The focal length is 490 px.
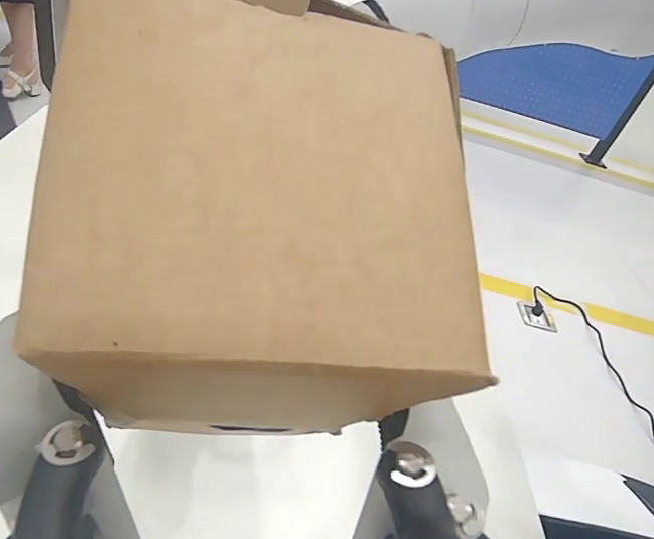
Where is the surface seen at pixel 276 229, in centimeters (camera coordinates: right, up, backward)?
(-0.8, 0.7, -8.2)

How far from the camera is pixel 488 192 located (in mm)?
2535

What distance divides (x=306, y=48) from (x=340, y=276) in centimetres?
4.7

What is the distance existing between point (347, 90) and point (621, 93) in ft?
11.896

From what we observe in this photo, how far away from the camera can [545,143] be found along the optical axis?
11.002ft

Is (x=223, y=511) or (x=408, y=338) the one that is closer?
(x=408, y=338)

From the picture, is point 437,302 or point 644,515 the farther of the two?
point 644,515

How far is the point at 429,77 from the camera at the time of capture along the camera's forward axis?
0.106m

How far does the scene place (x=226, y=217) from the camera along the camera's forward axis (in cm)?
8.1

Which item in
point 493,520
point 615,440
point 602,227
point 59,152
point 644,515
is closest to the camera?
point 59,152

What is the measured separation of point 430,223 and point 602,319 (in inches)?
82.16

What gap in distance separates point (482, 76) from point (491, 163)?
0.632m

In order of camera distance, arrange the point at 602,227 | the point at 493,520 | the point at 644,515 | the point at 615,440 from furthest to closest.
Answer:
the point at 602,227 > the point at 615,440 > the point at 644,515 > the point at 493,520

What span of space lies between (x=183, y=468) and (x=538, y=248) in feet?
7.101

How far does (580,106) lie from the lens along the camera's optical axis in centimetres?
322.2

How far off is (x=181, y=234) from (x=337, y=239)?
26 millimetres

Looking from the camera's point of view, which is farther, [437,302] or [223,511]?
[223,511]

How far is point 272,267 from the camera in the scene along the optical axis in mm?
79

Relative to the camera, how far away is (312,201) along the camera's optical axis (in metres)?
0.086

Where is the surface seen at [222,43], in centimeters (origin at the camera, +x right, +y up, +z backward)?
(-2.0, 4.2, -9.4)

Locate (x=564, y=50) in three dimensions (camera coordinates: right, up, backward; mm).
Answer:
(1303, 1198, -3042)

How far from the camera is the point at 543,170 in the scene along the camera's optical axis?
9.784ft

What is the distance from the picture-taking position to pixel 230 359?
0.233 feet
